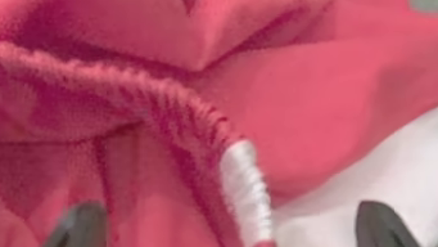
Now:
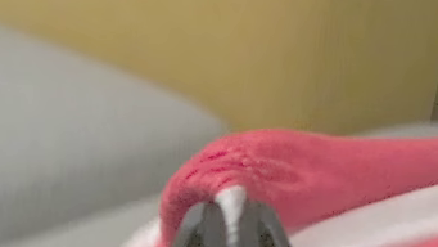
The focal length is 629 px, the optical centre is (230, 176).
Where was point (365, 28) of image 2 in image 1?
out of view
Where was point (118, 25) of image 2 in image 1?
out of view
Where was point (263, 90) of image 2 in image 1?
out of view
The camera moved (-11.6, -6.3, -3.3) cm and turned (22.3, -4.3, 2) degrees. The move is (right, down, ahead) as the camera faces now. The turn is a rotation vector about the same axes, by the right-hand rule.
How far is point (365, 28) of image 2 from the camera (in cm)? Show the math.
Same point in image 1: out of view, so can't triangulate
Estimated depth: about 69.4 cm
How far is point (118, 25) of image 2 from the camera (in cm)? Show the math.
Same point in image 1: out of view, so can't triangulate
Estimated depth: about 88.2 cm
